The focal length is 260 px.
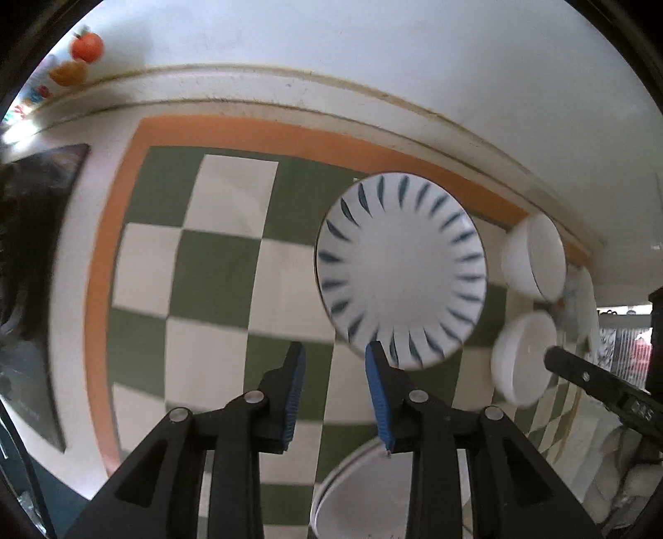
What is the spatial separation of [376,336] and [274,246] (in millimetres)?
130

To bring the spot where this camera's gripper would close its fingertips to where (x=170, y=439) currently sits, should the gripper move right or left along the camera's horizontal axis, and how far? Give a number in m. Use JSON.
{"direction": "left", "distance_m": 0.046}

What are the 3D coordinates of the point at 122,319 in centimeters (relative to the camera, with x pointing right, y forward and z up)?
(-21.1, 18.7, -3.7)

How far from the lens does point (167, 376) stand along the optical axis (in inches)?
7.67

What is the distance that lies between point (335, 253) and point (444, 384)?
0.197 metres

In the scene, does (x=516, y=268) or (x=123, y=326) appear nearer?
(x=123, y=326)

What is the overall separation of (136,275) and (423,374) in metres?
0.319

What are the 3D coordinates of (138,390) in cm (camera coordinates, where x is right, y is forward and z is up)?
(-19.9, 18.4, -11.1)

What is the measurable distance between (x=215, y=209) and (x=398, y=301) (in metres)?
0.205

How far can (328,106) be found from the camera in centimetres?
24.5

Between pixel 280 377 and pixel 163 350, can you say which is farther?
pixel 163 350

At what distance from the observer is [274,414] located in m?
0.068

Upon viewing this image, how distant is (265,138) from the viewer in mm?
235

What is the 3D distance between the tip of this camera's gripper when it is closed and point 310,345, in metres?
0.106

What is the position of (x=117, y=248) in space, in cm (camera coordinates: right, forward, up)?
(-22.2, 18.9, 3.4)

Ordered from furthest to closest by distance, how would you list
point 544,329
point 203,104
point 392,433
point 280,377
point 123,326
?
point 544,329 > point 203,104 > point 123,326 > point 280,377 > point 392,433

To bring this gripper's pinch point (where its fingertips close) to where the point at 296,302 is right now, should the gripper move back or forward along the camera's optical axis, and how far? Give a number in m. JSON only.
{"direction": "forward", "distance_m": 0.100}

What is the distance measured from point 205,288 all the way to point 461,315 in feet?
0.867

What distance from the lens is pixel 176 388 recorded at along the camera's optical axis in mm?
196

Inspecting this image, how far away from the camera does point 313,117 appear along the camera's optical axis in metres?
0.249

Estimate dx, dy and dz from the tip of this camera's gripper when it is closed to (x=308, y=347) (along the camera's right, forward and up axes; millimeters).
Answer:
(-23, 100, -27)

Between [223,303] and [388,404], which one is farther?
[223,303]

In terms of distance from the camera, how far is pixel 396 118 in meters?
0.252

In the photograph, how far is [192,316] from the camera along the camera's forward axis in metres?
0.207

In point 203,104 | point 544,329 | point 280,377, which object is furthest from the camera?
point 544,329

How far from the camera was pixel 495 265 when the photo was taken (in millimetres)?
295

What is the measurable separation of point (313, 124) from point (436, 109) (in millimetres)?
148
